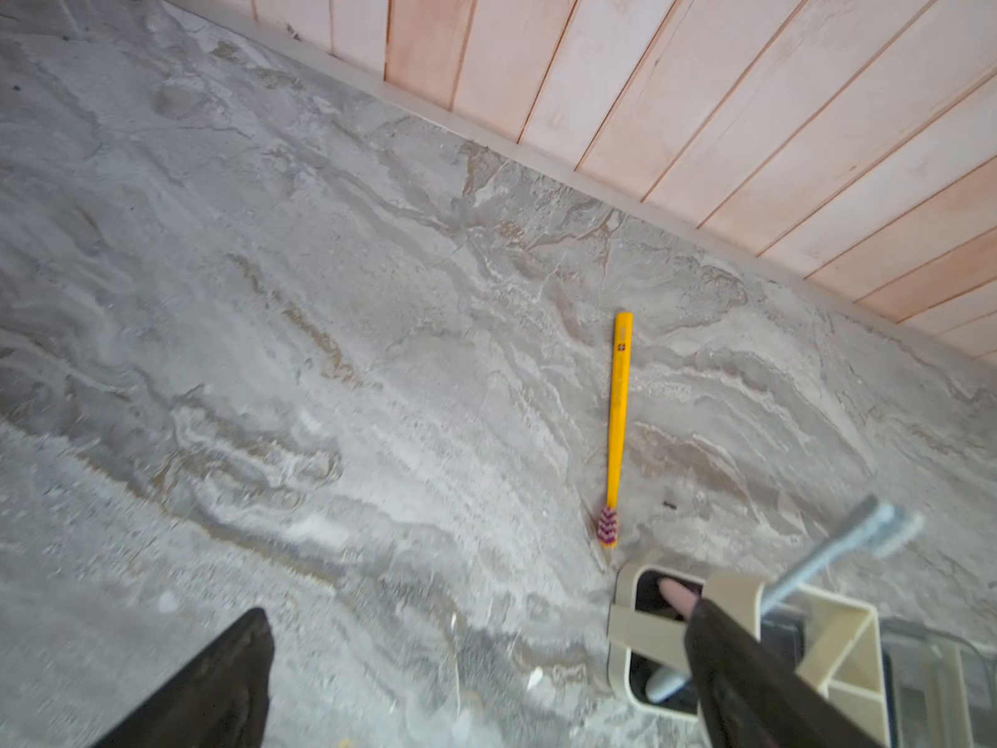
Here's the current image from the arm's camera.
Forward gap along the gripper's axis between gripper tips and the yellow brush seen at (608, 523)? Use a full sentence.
Looking down the gripper's axis, the fingertips are behind the yellow brush seen at (608, 523) by 15.3cm.
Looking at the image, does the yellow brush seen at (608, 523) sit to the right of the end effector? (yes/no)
yes
